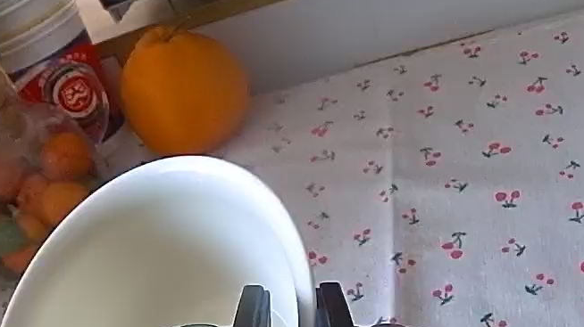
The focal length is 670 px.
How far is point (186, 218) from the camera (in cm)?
17.4
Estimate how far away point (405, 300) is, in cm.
32.7
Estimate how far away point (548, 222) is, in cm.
33.2
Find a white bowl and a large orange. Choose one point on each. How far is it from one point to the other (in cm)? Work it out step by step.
White bowl: pixel (165, 247), depth ≈ 17.9 cm
Large orange: pixel (186, 90), depth ≈ 46.7 cm
Difference across the image ≈ 7.6 cm
Depth difference = 46.7 - 17.9 = 28.8 cm
Total distance = sqrt(difference across the image^2 + depth difference^2) = sqrt(7.6^2 + 28.8^2) = 29.8 cm
